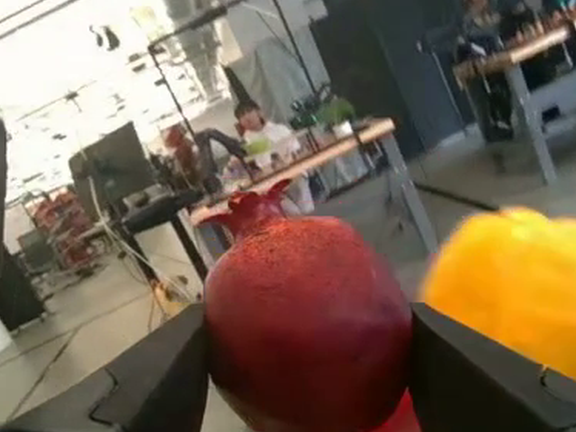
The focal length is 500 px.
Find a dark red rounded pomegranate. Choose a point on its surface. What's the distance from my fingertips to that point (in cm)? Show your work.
Where the fingertips would meet: at (314, 327), depth ≈ 11.0 cm
Dark red rounded pomegranate: at (308, 332), depth ≈ 9.0 cm
Ahead = object depth - fingertip depth = 9.0 - 11.0 = -2.0 cm
Right of the fingertips ≈ -0.3 cm
Down from the fingertips ≈ -0.2 cm
Distance = sqrt(ahead^2 + right^2 + down^2) = sqrt((-2.0)^2 + (-0.3)^2 + (-0.2)^2) = 2.0 cm
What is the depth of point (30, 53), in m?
4.152
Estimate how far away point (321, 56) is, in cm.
401.4
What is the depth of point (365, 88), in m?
4.064
